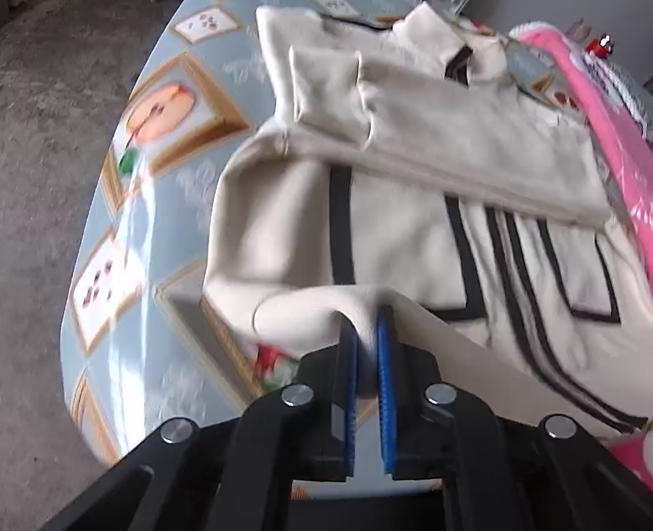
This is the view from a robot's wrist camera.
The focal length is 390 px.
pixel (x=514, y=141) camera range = 41 centimeters.
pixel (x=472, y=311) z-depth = 27 centimeters.
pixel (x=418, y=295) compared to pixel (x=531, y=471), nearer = Pixel (x=531, y=471).
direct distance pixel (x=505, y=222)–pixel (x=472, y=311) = 12 centimeters.
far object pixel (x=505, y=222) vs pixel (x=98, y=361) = Pixel (x=505, y=222).
